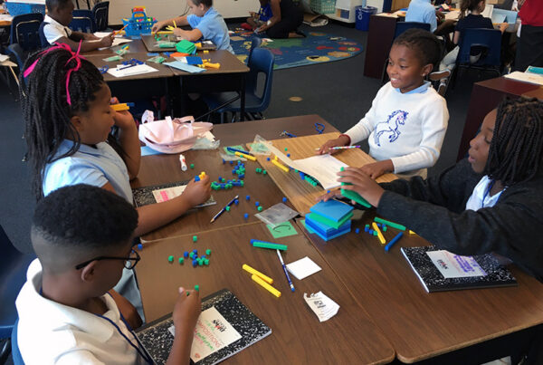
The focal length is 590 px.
ok so the pink bag and the white paper at 455,264, which one is further away from the camera in this shot
Options: the pink bag | the white paper
Answer: the pink bag
What's the additional depth of the plastic storage bin at 138,23 compared with the blue marker at 285,271?
Options: 633 centimeters | 231 centimeters | 1048 centimeters | 383 centimeters
Answer: 231 centimeters
Order pixel 406,101 and the black and white composition notebook at 456,270 by distance to the camera: which is closest?
Options: the black and white composition notebook at 456,270 | pixel 406,101
Answer: the black and white composition notebook at 456,270
need distance the plastic storage bin at 138,23 to the white paper at 455,264
Options: 487 centimeters | 286 centimeters
Answer: 286 centimeters
What distance separates pixel 88,266 from the camera?
Options: 152 centimeters | 105 centimeters
Answer: 105 centimeters
what depth is pixel 366,244 at
Options: 308 centimeters | 143 centimeters
Answer: 143 centimeters
please estimate depth for pixel 259,182
Options: 18 centimeters | 170 centimeters | 38 centimeters | 81 centimeters
Answer: 170 centimeters
